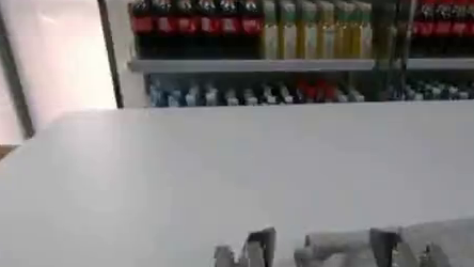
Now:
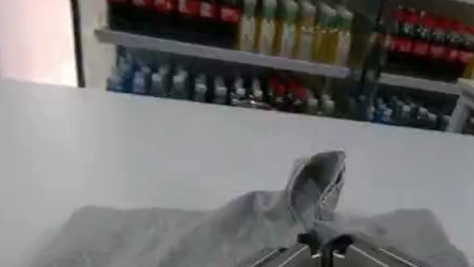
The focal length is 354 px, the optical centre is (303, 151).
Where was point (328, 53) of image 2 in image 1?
[351, 48]
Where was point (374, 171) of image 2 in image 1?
[449, 142]
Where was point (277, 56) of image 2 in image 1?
[301, 59]
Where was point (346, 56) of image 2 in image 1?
[370, 47]
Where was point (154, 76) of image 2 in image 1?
[187, 98]
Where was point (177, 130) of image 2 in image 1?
[250, 132]
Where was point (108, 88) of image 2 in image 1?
hidden
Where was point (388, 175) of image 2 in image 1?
[464, 144]
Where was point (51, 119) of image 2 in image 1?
[133, 138]
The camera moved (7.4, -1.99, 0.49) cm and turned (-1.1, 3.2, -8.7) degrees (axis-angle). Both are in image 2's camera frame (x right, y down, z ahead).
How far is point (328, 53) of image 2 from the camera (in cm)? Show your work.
Match in image 1: (351, 48)
Lens distortion: small
With the camera's turn undone = (351, 48) rotated by (1.1, -3.2, 8.7) degrees = (347, 48)
Shift in x = 347 - 328 = 19 px
Pixels from centre = 347 - 303 = 44 px
Depth = (focal length * move right - pixels from centre * move ahead) / shift = (354 * 7.4 - 44 * 0.49) / 19 = (2619.6 - 21.56) / 19 = 2598.04 / 19 = 136.7 cm
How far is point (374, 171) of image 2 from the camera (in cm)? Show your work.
Match in image 1: (449, 142)
Lens distortion: small
With the camera's turn undone = (449, 142) rotated by (1.1, -3.2, 8.7) degrees = (427, 156)
Shift in x = 427 - 374 = 53 px
Pixels from centre = 427 - 303 = 124 px
Depth = (focal length * move right - pixels from centre * move ahead) / shift = (354 * 7.4 - 124 * 0.49) / 53 = (2619.6 - 60.76) / 53 = 2558.84 / 53 = 48.3 cm
